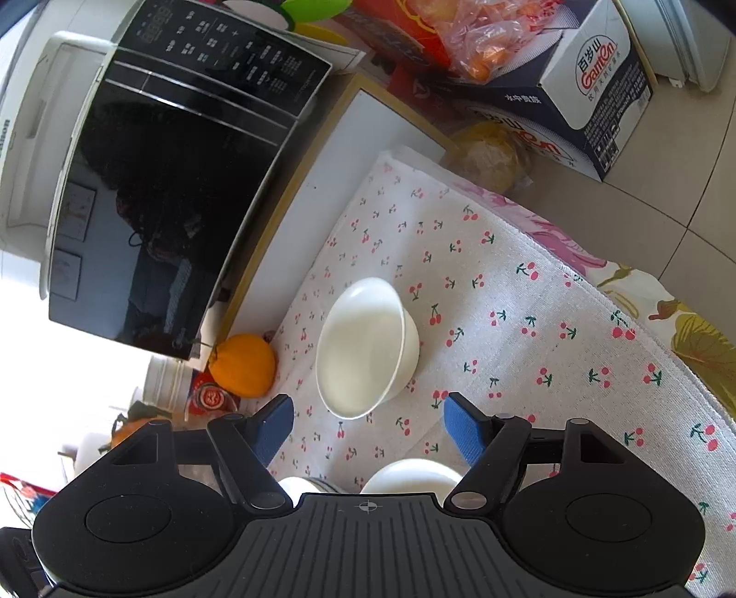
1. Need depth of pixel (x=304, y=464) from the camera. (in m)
0.351 m or so.
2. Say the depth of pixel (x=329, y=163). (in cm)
Pixel (x=329, y=163) sits about 40.5 cm away.
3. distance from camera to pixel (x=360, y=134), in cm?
39.4 cm from the camera.
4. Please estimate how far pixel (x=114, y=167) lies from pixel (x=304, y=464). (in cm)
My estimate is 39.3 cm.
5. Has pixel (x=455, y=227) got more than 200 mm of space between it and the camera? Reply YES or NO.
YES
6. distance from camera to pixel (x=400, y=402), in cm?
It's about 26.8 cm away.
